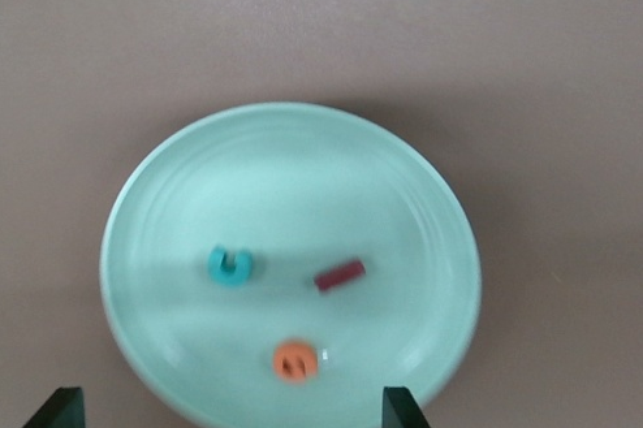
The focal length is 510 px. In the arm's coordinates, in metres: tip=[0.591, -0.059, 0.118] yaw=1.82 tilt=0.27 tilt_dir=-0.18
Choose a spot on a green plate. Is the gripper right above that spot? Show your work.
Green plate: pixel (366, 150)
Going straight down, the gripper lands at: (272, 247)
Offset right in the picture ≈ 0.048 m
Offset up in the picture ≈ 0.057 m
Picture right, in the arm's axes = (cos(yaw), sin(yaw)) = (cos(1.82), sin(1.82)) = (-0.247, 0.969)
Picture up, in the arm's axes = (-sin(yaw), cos(yaw)) = (-0.969, -0.247)
Move = offset right · picture right + offset up · picture up = 0.048 · (-0.247, 0.969) + 0.057 · (-0.969, -0.247) = (-0.067, 0.032) m
New position = tip + move = (0.591, -0.059) + (-0.067, 0.032) = (0.524, -0.027) m
Length of the move = √((-0.067)² + 0.032²) = 0.074 m
Lined up (within 0.02 m)? 0.074 ≥ 0.02, so no
